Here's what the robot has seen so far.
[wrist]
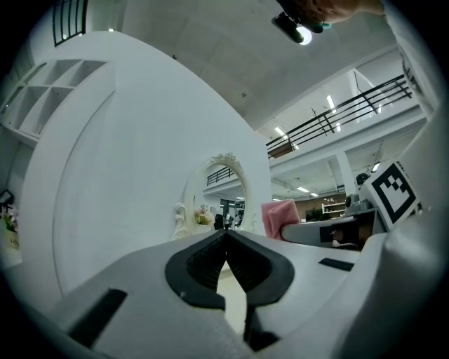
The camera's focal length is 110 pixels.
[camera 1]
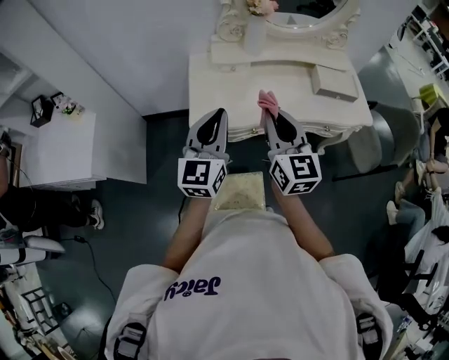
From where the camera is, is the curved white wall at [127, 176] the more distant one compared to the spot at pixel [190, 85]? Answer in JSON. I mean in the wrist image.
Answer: {"result": false}
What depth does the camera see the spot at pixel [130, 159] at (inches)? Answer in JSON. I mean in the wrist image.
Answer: {"result_in": 20.0}
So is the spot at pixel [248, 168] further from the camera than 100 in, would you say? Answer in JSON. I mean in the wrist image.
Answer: {"result": false}
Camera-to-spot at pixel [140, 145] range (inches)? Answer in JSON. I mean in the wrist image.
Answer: {"result_in": 22.2}
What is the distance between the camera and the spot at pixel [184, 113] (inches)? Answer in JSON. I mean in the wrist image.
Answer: {"result_in": 33.0}
